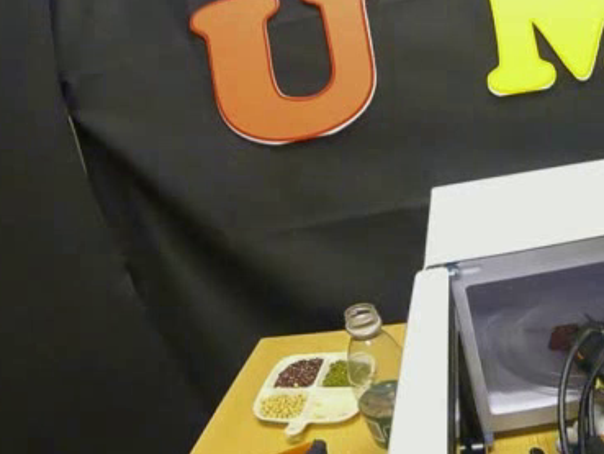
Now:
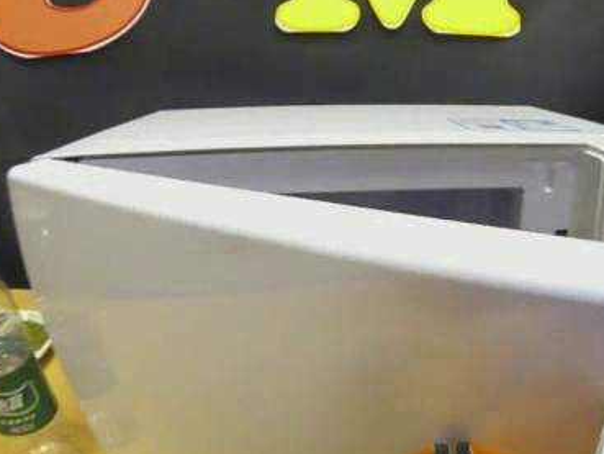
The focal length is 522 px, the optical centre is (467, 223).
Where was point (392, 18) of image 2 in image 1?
[582, 71]
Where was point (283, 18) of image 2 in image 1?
[495, 85]
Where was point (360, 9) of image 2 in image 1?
[555, 67]
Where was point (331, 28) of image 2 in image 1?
[535, 87]
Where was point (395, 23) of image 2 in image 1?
[585, 75]
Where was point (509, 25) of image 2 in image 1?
out of view
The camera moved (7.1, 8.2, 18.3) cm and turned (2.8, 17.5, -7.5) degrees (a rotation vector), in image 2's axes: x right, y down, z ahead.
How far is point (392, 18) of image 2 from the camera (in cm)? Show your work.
Match in image 1: (582, 71)
Lens distortion: too large to triangulate
Depth ~ 65.4 cm
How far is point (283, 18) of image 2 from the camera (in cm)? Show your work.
Match in image 1: (495, 85)
Lens distortion: too large to triangulate
Depth ~ 60.3 cm
